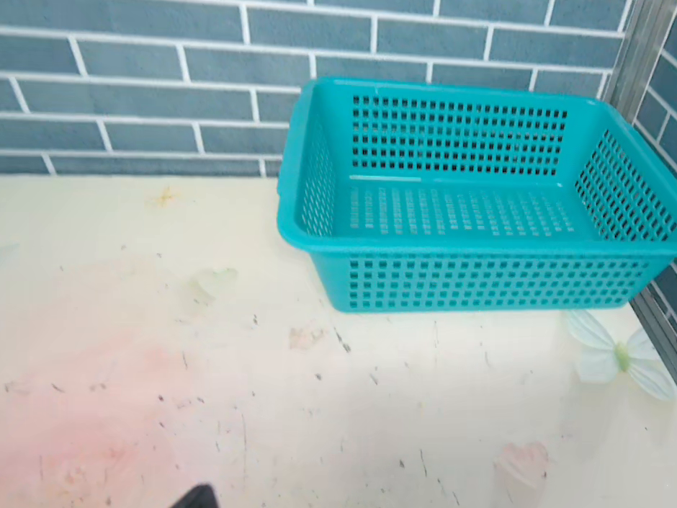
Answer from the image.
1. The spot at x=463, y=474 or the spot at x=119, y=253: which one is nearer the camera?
It looks like the spot at x=463, y=474 is nearer.
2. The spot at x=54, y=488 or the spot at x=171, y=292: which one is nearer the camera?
It looks like the spot at x=54, y=488 is nearer.
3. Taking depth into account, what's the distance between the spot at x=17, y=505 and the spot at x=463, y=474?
Roughly 27.0 centimeters in a straight line.
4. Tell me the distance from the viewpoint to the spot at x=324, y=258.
Estimated at 37.1 centimeters.
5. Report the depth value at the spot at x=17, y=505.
34.6 centimeters or so.
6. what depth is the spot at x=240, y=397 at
Estimated at 38.8 centimeters.
